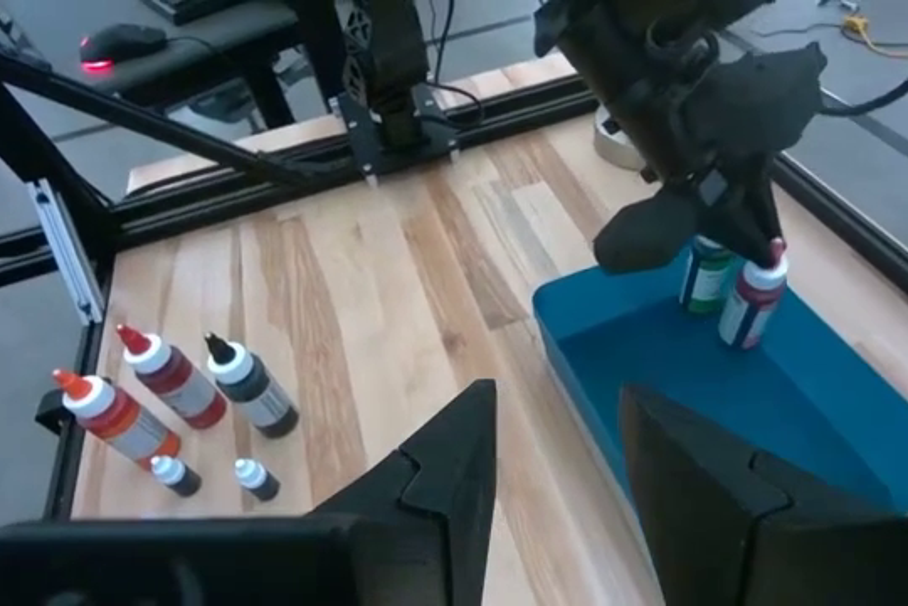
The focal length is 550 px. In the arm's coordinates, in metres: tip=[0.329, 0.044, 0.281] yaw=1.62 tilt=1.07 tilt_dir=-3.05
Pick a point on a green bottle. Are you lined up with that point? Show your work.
Green bottle: pixel (705, 278)
Going straight down, the gripper lands: below the picture
Offset right in the picture ≈ 0.137 m
Offset up in the picture ≈ 0.258 m
Picture right, in the arm's axes = (cos(yaw), sin(yaw)) = (cos(1.62), sin(1.62)) = (-0.049, 0.999)
Picture up, in the arm's axes = (-sin(yaw), cos(yaw)) = (-0.999, -0.049)
Move = offset right · picture right + offset up · picture up = 0.137 · (-0.049, 0.999) + 0.258 · (-0.999, -0.049) = (-0.264, 0.124) m
Target = tip + move = (0.329, 0.044) + (-0.264, 0.124) = (0.065, 0.168) m
Distance to move = √((-0.264)² + 0.124²) = 0.292 m
Lined up (within 0.02 m)? 0.292 ≥ 0.02, so no
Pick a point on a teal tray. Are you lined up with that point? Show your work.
Teal tray: pixel (841, 423)
Going straight down, the gripper lands: below the picture
Offset right in the picture ≈ 0.218 m
Offset up in the picture ≈ 0.140 m
Picture right, in the arm's axes = (cos(yaw), sin(yaw)) = (cos(1.62), sin(1.62)) = (-0.049, 0.999)
Picture up, in the arm's axes = (-sin(yaw), cos(yaw)) = (-0.999, -0.049)
Move = offset right · picture right + offset up · picture up = 0.218 · (-0.049, 0.999) + 0.140 · (-0.999, -0.049) = (-0.151, 0.211) m
Target = tip + move = (0.329, 0.044) + (-0.151, 0.211) = (0.178, 0.255) m
Distance to move = √((-0.151)² + 0.211²) = 0.259 m
Lined up (within 0.02 m)? 0.259 ≥ 0.02, so no
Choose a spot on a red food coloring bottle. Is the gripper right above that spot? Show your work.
Red food coloring bottle: pixel (752, 300)
Going straight down, the gripper lands: below the picture
Offset right in the picture ≈ 0.154 m
Offset up in the picture ≈ 0.208 m
Picture right, in the arm's axes = (cos(yaw), sin(yaw)) = (cos(1.62), sin(1.62)) = (-0.049, 0.999)
Picture up, in the arm's axes = (-sin(yaw), cos(yaw)) = (-0.999, -0.049)
Move = offset right · picture right + offset up · picture up = 0.154 · (-0.049, 0.999) + 0.208 · (-0.999, -0.049) = (-0.215, 0.144) m
Target = tip + move = (0.329, 0.044) + (-0.215, 0.144) = (0.114, 0.188) m
Distance to move = √((-0.215)² + 0.144²) = 0.259 m
Lined up (within 0.02 m)? 0.259 ≥ 0.02, so no
